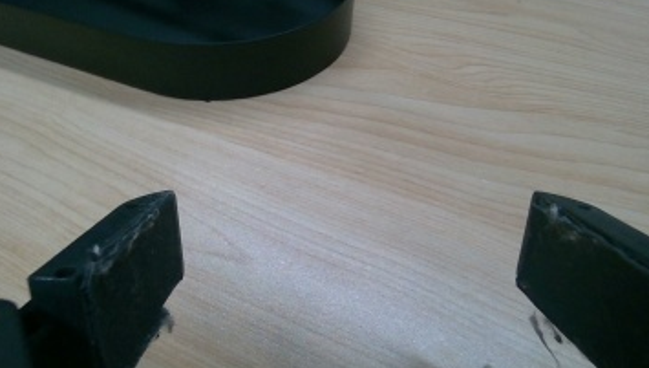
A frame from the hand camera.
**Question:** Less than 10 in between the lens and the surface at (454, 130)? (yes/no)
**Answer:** yes

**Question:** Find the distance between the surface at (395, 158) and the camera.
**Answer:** Measured from the camera, the surface at (395, 158) is 6.8 in away.

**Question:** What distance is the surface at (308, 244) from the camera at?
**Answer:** The depth at the surface at (308, 244) is 5.6 in.

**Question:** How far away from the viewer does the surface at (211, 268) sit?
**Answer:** Along the camera's viewing axis, the surface at (211, 268) is 5.3 in out.

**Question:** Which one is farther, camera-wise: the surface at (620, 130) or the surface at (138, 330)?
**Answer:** Depth comparison of the surface at (620, 130) and the surface at (138, 330): the farther is the surface at (620, 130).

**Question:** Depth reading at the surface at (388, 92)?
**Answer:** Seen from the camera, the surface at (388, 92) lies at a depth of 8.0 in.

